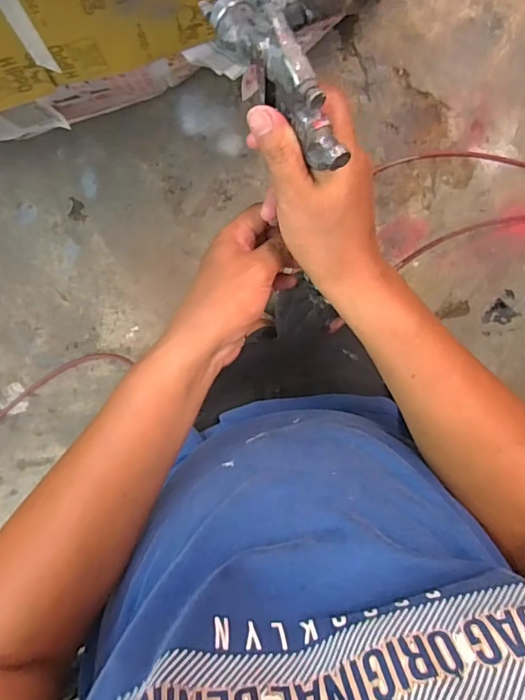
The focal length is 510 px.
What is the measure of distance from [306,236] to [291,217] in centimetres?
1.6

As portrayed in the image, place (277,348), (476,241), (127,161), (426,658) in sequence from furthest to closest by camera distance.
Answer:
(476,241) → (127,161) → (277,348) → (426,658)

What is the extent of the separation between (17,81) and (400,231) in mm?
1085

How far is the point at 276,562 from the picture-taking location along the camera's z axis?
30.6cm

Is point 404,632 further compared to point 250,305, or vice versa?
point 250,305

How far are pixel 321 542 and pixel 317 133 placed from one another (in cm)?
24.2

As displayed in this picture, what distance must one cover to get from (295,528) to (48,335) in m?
1.229

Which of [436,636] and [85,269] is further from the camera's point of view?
[85,269]

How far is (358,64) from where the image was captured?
1.288 m

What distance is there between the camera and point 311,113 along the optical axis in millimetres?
288

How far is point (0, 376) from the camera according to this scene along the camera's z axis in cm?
139.7

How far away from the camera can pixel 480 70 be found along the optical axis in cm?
133.5

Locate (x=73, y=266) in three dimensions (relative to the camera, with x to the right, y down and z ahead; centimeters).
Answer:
(-50.2, -22.9, 135.8)

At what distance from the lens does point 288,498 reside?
0.343 m

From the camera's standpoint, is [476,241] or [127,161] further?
[476,241]

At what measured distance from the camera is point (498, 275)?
1.458 meters

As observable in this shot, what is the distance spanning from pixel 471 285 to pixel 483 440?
1233mm

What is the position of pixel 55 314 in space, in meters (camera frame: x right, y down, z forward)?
(-0.555, -0.103, 1.376)

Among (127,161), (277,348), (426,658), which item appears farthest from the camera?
(127,161)

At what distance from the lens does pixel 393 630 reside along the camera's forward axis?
26.3 centimetres

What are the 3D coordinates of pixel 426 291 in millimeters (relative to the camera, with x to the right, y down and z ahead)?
(474, -176, 1445)

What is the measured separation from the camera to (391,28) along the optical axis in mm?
1276

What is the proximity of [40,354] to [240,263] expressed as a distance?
118.8 centimetres
